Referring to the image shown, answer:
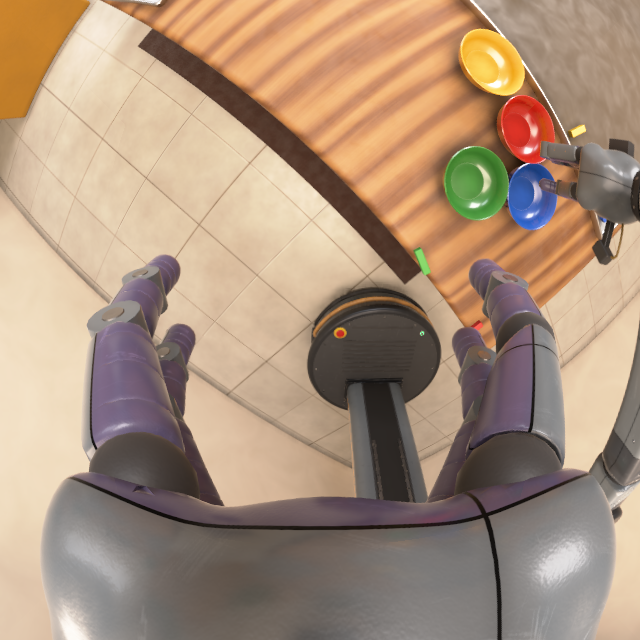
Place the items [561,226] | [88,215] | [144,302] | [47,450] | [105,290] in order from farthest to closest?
[105,290] → [88,215] → [47,450] → [561,226] → [144,302]

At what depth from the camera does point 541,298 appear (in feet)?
1.670

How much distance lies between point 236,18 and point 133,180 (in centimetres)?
105.2

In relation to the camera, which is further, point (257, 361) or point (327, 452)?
point (327, 452)

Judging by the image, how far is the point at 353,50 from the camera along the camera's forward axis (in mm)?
299

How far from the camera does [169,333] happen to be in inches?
5.98

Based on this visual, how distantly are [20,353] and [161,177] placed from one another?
101.1 cm

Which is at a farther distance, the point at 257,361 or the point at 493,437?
the point at 257,361

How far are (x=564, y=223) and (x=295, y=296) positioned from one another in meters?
1.095

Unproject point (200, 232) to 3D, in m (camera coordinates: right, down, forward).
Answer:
(-0.528, -0.386, 1.159)

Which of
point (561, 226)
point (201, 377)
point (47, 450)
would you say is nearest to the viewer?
point (561, 226)

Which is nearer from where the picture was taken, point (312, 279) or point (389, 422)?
point (389, 422)

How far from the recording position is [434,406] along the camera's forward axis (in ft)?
5.609

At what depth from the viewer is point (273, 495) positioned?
1395 mm

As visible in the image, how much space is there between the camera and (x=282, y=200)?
109.5 cm

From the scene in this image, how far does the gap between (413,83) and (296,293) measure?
3.443 ft

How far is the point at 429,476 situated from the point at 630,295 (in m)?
2.125

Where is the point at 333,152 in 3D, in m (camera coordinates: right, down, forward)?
(0.021, -0.256, 0.390)

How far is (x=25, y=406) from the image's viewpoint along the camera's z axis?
0.675m

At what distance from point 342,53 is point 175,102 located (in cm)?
97.6

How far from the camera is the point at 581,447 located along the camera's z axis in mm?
1118

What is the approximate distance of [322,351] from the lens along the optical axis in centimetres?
115.5

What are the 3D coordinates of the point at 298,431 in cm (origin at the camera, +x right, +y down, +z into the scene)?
(-14.4, 74.8, 183.4)
